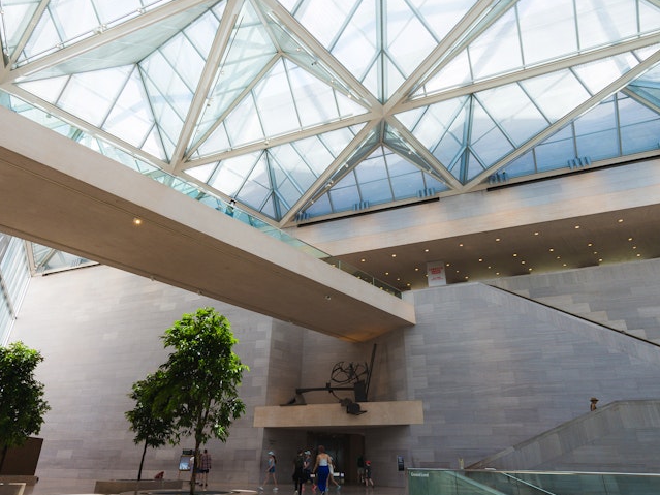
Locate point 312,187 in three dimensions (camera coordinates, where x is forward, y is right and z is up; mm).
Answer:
(28904, -1089, 3747)

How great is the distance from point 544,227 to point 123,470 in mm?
28226

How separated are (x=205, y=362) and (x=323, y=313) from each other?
38.6ft

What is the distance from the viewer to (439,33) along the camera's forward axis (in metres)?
18.4

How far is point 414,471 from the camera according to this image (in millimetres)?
14526

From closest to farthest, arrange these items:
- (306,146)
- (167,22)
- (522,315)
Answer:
(167,22) < (522,315) < (306,146)

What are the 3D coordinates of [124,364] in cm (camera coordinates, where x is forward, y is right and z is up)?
(3073, -1355, -769)

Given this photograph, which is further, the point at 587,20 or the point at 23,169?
the point at 587,20

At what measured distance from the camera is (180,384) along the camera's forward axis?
467 inches

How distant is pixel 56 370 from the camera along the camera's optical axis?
32.5 meters

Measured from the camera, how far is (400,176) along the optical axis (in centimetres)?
2905

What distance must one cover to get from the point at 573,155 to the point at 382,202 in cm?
1136

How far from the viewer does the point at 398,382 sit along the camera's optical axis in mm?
24640

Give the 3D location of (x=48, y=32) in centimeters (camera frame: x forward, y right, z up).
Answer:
(1654, -1007, 768)

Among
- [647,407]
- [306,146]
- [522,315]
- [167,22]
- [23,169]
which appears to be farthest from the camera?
[306,146]

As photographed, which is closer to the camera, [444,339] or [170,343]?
[170,343]

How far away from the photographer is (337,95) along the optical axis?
2310cm

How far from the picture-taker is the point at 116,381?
100 feet

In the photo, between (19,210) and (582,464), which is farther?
(582,464)

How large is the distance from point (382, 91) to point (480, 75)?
4569 mm

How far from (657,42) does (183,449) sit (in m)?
30.4

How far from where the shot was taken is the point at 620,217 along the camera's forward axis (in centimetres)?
2421

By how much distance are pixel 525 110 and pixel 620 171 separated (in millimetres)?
6235
